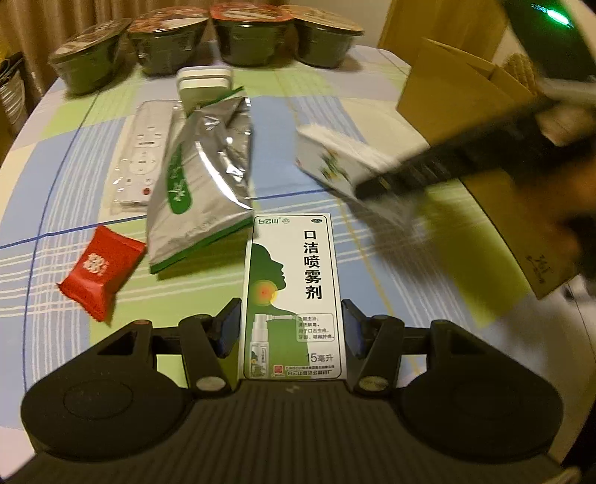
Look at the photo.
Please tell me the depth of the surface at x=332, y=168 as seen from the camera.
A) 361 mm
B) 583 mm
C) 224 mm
C
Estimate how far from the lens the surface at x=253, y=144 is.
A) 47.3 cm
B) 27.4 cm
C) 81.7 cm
B
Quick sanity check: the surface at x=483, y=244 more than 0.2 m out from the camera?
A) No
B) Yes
B
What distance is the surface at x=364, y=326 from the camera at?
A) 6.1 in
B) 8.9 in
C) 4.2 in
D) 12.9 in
C
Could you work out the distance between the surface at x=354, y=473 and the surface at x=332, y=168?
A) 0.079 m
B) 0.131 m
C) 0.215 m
C
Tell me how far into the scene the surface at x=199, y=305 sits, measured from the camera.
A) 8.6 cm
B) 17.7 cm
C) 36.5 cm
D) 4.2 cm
B
